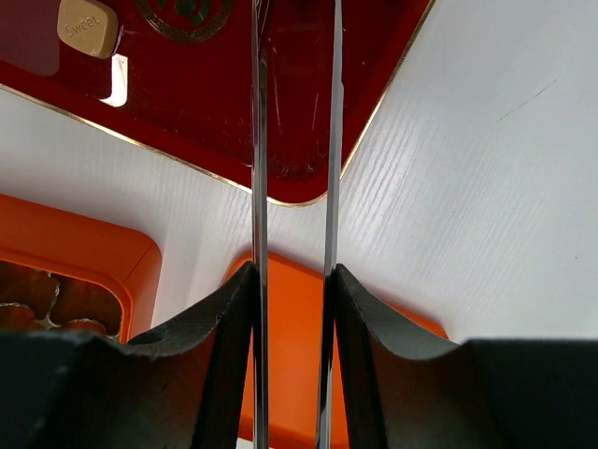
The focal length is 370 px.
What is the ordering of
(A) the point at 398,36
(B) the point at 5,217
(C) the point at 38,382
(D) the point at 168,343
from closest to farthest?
(C) the point at 38,382, (D) the point at 168,343, (A) the point at 398,36, (B) the point at 5,217

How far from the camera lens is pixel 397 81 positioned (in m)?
0.21

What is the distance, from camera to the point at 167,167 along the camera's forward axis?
0.757 ft

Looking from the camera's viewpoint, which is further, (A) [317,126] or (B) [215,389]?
(A) [317,126]

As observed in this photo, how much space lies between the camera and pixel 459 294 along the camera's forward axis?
0.28 m

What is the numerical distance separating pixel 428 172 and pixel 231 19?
14.7 cm

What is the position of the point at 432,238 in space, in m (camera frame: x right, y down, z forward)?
(0.092, 0.010, 0.254)

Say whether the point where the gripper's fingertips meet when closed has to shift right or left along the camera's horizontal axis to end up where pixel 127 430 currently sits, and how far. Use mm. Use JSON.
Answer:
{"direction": "left", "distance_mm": 17}

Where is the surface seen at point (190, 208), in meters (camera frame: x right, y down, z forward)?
(-0.073, -0.011, 0.243)

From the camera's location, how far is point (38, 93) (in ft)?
0.65

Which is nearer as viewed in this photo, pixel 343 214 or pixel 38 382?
pixel 38 382

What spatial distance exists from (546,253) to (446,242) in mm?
75

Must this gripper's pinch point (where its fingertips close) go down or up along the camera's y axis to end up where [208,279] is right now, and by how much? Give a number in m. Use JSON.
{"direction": "down", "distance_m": 0.022}

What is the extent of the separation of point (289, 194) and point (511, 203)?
14.9cm

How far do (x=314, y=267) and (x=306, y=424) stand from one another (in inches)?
6.77

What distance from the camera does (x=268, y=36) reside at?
199 millimetres

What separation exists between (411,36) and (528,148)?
4.26 inches

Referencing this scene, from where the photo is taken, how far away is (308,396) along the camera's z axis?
12.67 inches

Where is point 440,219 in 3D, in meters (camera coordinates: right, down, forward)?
(0.095, -0.003, 0.248)

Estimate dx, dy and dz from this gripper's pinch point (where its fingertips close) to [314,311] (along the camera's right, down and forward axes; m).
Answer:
(0.013, 0.048, 0.129)

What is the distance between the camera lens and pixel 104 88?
20.9 centimetres

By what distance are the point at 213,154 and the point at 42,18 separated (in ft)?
0.37

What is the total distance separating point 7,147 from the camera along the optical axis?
22.4 centimetres

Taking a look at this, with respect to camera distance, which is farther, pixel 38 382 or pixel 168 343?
pixel 168 343

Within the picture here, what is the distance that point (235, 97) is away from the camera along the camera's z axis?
0.697 ft

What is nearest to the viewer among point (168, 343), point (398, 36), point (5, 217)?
point (168, 343)

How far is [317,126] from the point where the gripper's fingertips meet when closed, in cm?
10.5
